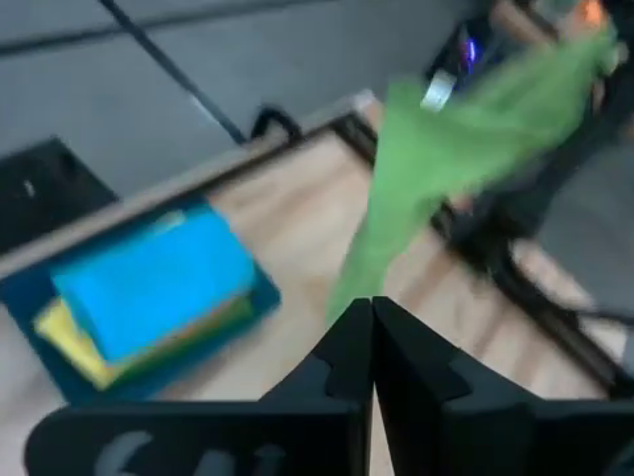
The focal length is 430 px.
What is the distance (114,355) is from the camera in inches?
16.57

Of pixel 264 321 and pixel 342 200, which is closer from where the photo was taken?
pixel 264 321

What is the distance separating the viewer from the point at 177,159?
1794 millimetres

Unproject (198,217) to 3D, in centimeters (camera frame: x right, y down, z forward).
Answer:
(-14.3, -2.5, 52.4)

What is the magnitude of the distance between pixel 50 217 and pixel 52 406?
50.8cm

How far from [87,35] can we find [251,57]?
2.533ft

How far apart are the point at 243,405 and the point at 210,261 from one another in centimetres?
48.4

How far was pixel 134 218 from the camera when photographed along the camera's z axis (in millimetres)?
589

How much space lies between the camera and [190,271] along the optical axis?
1.609 ft

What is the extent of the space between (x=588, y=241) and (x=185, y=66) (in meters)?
2.348

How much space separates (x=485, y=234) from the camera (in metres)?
0.777

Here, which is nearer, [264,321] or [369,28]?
[264,321]

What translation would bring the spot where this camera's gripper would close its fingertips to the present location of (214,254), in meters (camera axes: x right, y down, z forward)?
(-0.134, -0.001, 0.401)

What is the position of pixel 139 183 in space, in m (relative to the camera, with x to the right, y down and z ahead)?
(-0.682, -0.210, 1.661)

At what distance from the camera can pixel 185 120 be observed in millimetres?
1927

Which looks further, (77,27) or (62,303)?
(77,27)

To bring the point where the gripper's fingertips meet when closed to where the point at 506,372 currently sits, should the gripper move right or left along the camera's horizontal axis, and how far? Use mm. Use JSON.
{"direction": "right", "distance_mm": 302}

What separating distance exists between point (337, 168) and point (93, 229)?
1.425 feet

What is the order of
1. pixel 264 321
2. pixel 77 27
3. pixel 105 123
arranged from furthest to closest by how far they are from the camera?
pixel 77 27, pixel 105 123, pixel 264 321

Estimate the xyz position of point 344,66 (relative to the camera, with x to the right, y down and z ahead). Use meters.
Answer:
(0.163, -1.025, 2.567)

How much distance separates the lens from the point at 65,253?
0.495 metres

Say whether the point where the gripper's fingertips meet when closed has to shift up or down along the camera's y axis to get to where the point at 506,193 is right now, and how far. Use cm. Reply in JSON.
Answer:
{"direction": "up", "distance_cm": 9.4}

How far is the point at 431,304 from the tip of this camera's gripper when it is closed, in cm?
64.0

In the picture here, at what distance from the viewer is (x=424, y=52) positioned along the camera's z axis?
3.056 metres

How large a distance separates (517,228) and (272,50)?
2062 mm

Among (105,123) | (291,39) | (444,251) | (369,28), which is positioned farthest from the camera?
(369,28)

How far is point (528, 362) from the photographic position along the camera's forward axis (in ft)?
2.375
